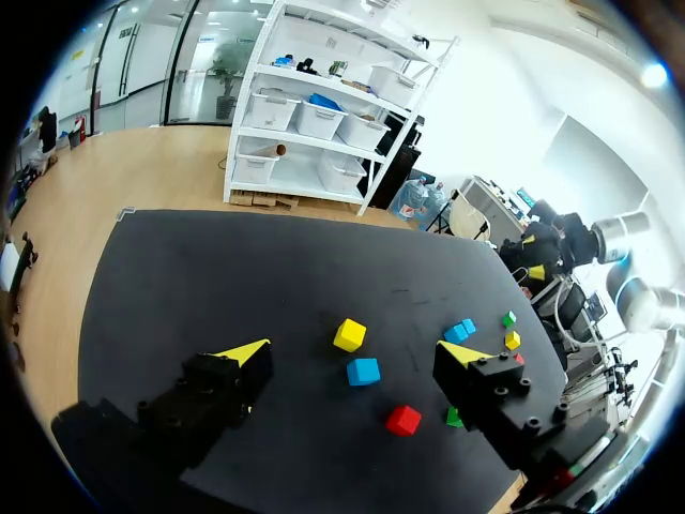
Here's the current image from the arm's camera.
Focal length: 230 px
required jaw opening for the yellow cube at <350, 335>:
4 cm.
